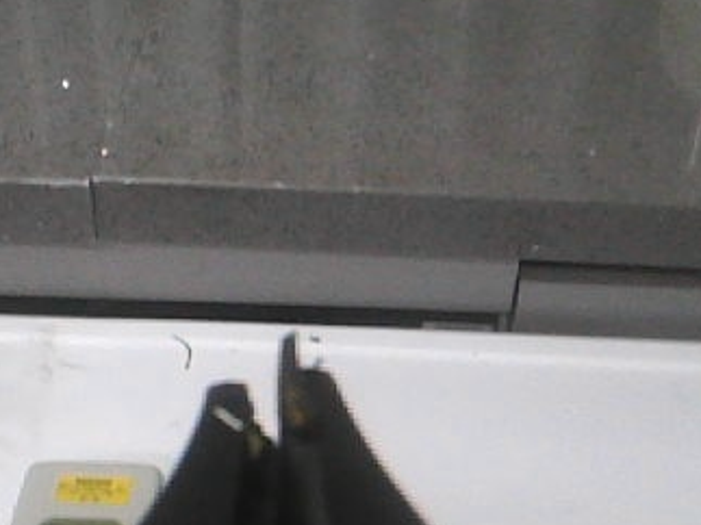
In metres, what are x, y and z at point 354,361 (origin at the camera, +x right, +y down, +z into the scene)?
(0.002, 0.052, 0.571)

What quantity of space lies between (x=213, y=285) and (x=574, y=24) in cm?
31.8

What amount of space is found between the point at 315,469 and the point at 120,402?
45.9 cm

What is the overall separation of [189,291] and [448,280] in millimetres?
141

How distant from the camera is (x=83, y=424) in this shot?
519mm

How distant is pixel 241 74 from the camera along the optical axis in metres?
0.635

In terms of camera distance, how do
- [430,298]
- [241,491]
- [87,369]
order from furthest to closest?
[430,298] → [87,369] → [241,491]

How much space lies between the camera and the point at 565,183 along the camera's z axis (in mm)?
552

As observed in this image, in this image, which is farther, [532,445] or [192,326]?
[192,326]

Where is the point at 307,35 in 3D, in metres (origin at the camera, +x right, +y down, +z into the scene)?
(-0.028, -0.148, 0.690)

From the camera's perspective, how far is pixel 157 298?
0.592 metres

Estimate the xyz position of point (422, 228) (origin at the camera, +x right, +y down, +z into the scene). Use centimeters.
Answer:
(3.6, -1.7, 54.7)

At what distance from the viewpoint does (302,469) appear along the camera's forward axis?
0.302 feet

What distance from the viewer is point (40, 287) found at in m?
0.580

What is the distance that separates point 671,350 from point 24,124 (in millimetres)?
369

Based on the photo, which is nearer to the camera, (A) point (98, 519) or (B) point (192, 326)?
(A) point (98, 519)

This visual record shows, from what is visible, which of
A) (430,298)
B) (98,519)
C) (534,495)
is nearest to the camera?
(98,519)

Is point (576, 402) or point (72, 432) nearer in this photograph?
point (72, 432)

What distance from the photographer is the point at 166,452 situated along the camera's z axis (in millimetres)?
509

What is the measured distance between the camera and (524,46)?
0.692 m

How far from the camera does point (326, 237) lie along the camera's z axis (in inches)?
21.66

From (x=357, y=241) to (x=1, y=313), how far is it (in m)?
0.210
